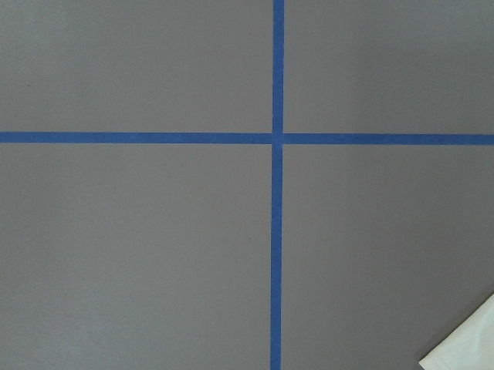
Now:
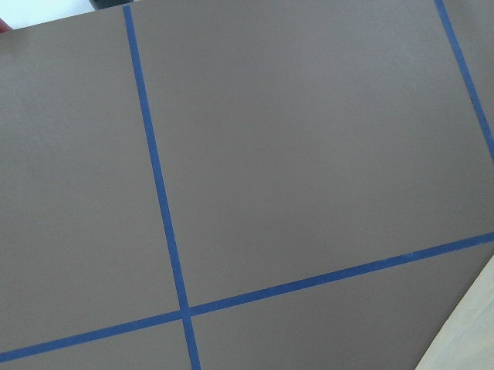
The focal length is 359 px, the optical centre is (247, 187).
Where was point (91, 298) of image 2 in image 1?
[164, 94]
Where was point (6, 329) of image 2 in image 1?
[53, 106]
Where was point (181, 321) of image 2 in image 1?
[269, 147]
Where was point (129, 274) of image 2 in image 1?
[216, 76]
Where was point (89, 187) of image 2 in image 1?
out of view
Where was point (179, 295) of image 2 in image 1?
[273, 116]
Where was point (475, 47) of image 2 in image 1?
out of view
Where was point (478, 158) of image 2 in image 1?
out of view
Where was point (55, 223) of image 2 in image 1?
out of view
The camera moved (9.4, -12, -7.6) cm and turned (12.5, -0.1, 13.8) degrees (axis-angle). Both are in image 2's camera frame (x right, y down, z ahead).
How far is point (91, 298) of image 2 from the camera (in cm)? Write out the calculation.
Same point in image 1: (164, 94)
Lens distortion: small
With the camera's turn undone = (164, 94) rotated by (-12.5, 0.1, -13.8) degrees = (157, 195)
Shift in y = 195 - 298 = -103 px
Pixels from centre = 195 - 187 = 8 px
Depth = (focal length * move down - pixels from centre * move ahead) / shift = (359 * (-12) - 8 * (-7.6)) / (-103) = (-4308 - (-60.8)) / (-103) = -4247.2 / (-103) = 41.2 cm
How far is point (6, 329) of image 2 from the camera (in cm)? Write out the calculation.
Same point in image 1: (53, 106)
Lens distortion: small
With the camera's turn undone = (53, 106) rotated by (-12.5, 0.1, -13.8) degrees = (52, 233)
Shift in y = 233 - 329 = -96 px
Pixels from centre = 233 - 187 = 46 px
Depth = (focal length * move down - pixels from centre * move ahead) / shift = (359 * (-12) - 46 * (-7.6)) / (-96) = (-4308 - (-349.6)) / (-96) = -3958.4 / (-96) = 41.2 cm
